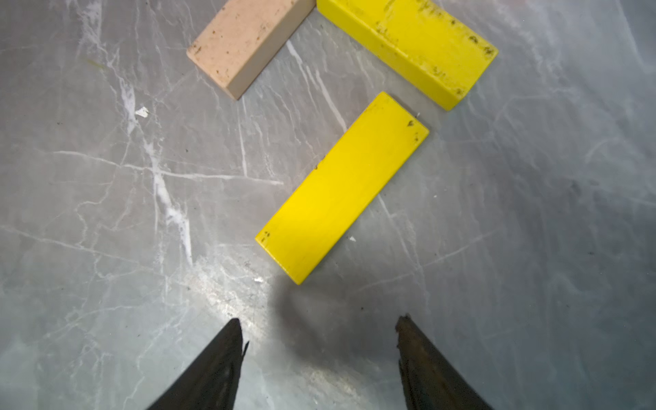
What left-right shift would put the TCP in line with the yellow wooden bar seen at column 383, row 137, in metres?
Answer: For the yellow wooden bar seen at column 383, row 137: 0.03 metres to the right.
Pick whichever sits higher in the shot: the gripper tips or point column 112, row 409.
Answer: In the shot, the gripper tips appear higher than point column 112, row 409.
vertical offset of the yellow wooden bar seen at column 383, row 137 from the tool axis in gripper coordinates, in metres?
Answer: The up/down offset of the yellow wooden bar seen at column 383, row 137 from the tool axis, in the gripper's own frame, is 0.06 metres up.
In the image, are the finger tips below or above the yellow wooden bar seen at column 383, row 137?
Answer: In the image, the finger tips are below the yellow wooden bar seen at column 383, row 137.
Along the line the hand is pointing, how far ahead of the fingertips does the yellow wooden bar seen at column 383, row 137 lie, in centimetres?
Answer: Close to 5 centimetres.
